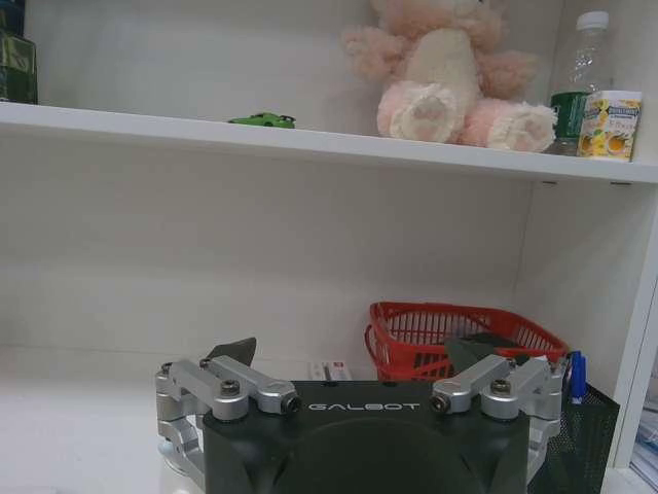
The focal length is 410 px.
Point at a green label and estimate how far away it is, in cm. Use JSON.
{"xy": [568, 105], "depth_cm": 49.1}
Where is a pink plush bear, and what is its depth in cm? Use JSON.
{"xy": [430, 48], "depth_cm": 49.9}
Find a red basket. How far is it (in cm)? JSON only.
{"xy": [407, 324], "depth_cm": 66.7}
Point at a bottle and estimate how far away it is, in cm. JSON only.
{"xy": [583, 67], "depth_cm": 48.7}
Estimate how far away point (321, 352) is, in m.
0.674
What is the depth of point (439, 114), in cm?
41.4
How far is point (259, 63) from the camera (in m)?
0.592
